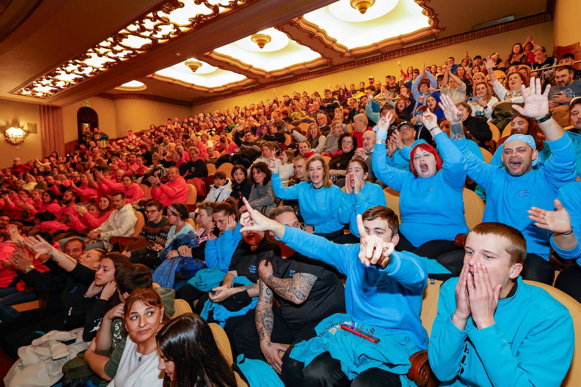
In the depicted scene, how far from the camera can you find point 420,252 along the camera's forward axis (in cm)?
219

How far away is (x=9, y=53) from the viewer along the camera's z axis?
7506 mm

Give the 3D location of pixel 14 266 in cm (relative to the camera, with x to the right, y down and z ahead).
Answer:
(-281, 74, 362)

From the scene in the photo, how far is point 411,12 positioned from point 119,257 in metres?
9.12

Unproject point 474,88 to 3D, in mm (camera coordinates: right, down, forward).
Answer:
(2496, -1423, 4562)

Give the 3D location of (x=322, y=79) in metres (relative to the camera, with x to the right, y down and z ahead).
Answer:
(1.13, -4.02, 12.05)

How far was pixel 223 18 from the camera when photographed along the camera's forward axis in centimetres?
623

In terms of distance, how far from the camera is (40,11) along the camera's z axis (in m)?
5.74

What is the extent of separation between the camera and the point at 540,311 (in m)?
1.02

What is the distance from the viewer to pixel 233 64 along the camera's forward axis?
1119 centimetres

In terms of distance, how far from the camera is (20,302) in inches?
140

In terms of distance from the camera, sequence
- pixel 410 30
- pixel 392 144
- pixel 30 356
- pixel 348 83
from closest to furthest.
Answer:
1. pixel 30 356
2. pixel 392 144
3. pixel 410 30
4. pixel 348 83

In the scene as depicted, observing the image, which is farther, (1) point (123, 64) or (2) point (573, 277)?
(1) point (123, 64)

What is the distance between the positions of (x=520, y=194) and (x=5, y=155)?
14363mm

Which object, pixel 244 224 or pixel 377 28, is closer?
pixel 244 224

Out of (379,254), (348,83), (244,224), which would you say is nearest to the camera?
(379,254)

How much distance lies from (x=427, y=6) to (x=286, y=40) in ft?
14.4

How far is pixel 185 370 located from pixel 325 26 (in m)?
9.60

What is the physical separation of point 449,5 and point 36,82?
10.6 m

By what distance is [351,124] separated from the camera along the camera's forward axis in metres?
6.06

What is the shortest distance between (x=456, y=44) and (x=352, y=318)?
9737 millimetres

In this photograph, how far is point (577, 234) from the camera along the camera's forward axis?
1.49 metres

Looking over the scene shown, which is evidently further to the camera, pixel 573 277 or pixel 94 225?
pixel 94 225
